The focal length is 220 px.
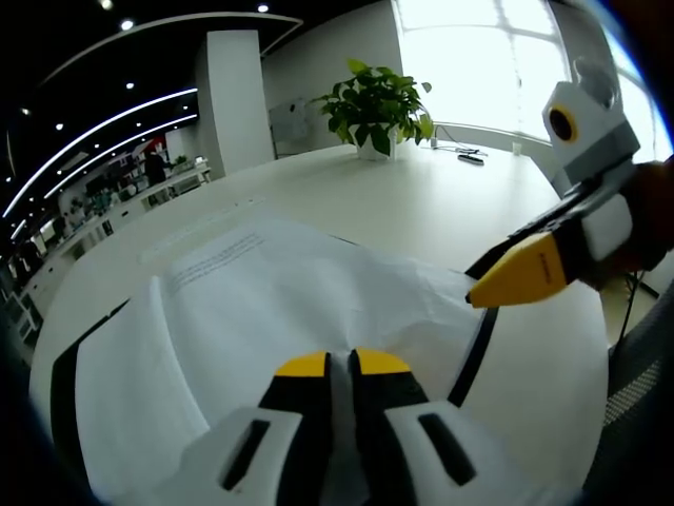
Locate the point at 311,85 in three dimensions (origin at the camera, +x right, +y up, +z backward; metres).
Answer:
(-0.387, 2.303, -2.403)

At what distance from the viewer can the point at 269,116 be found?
303.5 cm

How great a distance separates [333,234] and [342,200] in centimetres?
12.1

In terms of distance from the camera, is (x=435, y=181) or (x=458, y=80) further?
(x=458, y=80)

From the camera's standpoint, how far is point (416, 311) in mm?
135

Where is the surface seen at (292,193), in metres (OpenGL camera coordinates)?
(-0.097, 0.124, -0.441)

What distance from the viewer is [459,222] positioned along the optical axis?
0.863 feet

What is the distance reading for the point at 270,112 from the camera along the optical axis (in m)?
2.984

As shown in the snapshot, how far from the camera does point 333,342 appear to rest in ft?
0.418

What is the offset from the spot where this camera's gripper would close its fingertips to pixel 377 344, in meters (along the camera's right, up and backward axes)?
(0.019, 0.005, -0.005)

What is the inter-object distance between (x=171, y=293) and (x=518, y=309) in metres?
0.322

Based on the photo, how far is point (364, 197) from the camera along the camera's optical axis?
14.58 inches

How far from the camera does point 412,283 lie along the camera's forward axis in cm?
15.7

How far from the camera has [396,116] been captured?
510 millimetres

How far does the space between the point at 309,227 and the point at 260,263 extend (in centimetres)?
9.1

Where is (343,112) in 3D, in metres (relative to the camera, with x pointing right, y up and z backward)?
(0.014, 0.450, -0.607)

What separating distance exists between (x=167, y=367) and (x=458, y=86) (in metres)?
2.492

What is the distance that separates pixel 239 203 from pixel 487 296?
1.557 ft

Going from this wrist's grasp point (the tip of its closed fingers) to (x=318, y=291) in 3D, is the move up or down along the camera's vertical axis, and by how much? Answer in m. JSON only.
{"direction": "up", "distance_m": 0.029}

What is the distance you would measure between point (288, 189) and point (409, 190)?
26.5 centimetres

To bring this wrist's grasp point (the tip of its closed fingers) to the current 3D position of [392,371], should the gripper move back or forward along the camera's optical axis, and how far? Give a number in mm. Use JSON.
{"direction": "back", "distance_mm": 30}

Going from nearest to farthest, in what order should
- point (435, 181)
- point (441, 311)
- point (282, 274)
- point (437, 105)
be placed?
point (441, 311) < point (282, 274) < point (435, 181) < point (437, 105)

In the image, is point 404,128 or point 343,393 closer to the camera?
point 343,393

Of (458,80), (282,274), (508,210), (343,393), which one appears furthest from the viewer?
(458,80)

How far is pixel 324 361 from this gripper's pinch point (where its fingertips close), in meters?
0.019

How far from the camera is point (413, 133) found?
0.662 metres

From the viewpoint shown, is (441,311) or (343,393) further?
(441,311)
